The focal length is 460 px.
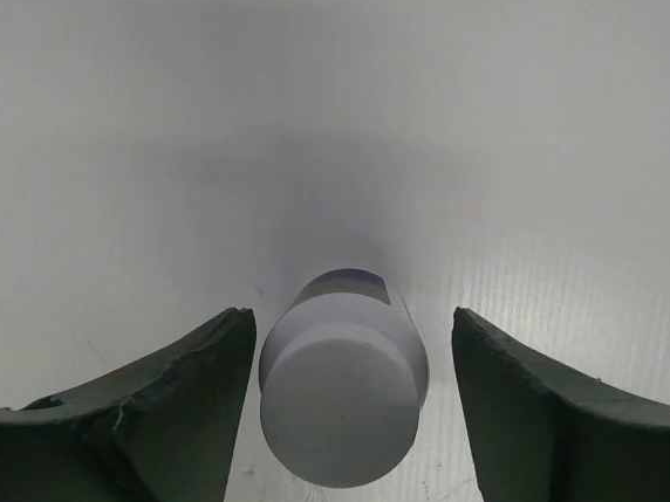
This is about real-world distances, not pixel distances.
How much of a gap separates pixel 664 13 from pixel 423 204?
120 mm

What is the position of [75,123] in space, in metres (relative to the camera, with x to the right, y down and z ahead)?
(-0.109, -0.053, 0.196)

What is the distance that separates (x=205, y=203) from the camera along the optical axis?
19.5 cm

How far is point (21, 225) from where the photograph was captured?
201 mm

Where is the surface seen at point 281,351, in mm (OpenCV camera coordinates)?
(-13, 25, 114)

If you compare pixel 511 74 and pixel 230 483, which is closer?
pixel 511 74

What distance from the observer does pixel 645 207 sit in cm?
18.3

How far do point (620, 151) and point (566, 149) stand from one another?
2.2 cm

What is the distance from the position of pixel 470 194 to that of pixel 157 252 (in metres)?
0.134

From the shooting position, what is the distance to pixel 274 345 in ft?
0.391

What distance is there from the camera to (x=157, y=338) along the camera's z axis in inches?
7.94

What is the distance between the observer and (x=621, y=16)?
0.177 metres

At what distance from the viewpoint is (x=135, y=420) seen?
2.83 inches

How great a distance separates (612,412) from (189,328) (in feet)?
0.564

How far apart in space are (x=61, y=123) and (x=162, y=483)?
17.1cm

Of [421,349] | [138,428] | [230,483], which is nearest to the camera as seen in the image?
[138,428]

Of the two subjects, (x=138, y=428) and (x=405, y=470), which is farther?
(x=405, y=470)

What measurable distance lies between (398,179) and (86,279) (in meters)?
0.141

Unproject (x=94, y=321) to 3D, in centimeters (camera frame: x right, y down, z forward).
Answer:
(-10.5, 3.1, 20.3)

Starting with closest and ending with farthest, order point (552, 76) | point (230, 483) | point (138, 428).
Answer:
point (138, 428) < point (552, 76) < point (230, 483)

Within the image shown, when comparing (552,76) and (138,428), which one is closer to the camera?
(138,428)

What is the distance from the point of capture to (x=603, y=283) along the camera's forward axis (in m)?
0.187

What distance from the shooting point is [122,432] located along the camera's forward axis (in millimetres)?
68
